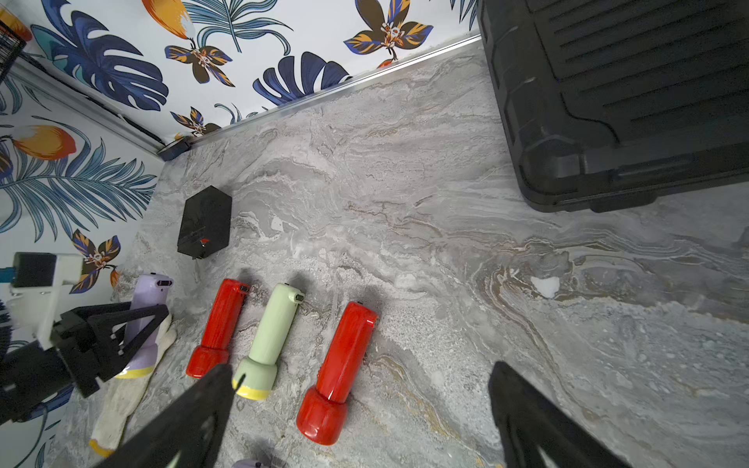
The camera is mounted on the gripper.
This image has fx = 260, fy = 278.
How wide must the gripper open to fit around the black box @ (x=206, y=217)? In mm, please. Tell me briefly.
Just about 82 mm.
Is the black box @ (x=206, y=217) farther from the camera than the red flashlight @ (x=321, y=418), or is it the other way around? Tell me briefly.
Probably the black box.
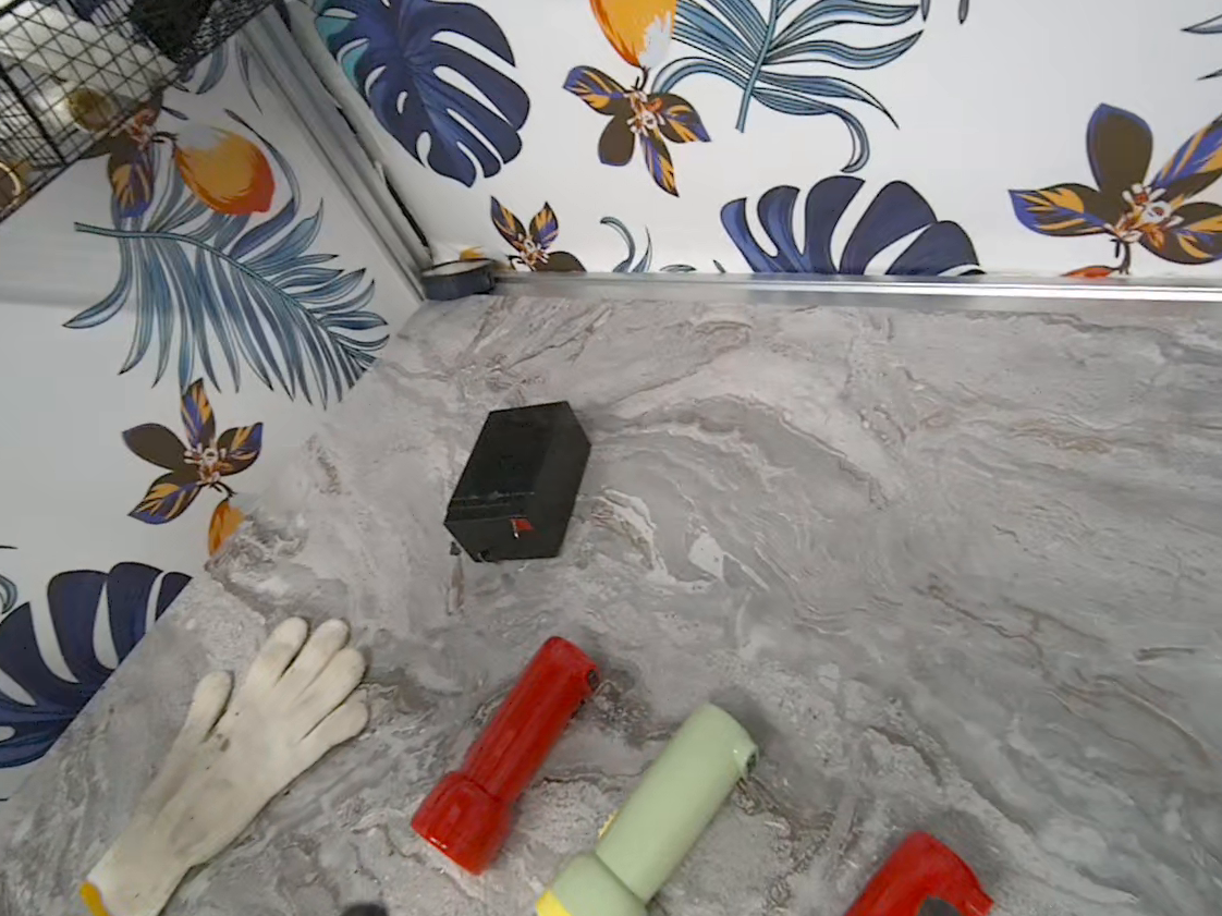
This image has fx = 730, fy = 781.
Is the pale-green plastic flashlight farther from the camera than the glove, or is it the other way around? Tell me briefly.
Probably the glove.
